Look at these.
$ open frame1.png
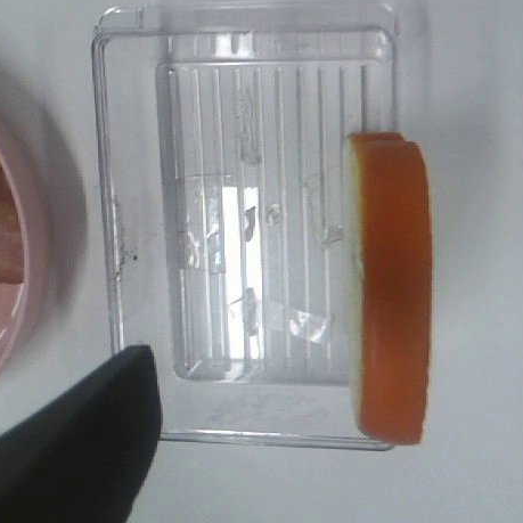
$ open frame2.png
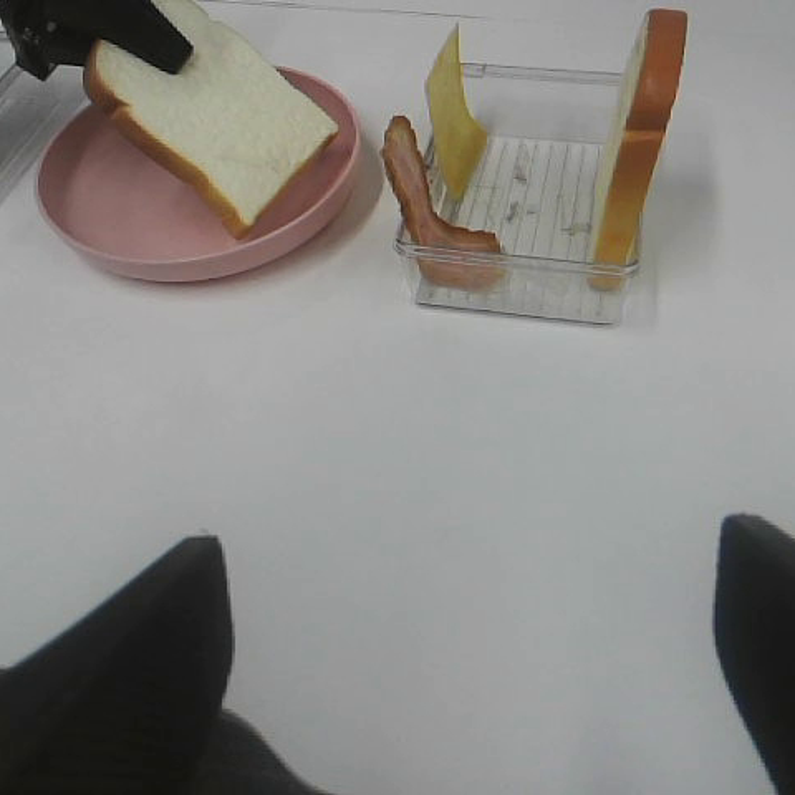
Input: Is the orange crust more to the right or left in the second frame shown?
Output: left
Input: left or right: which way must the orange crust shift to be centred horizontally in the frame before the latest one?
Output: left
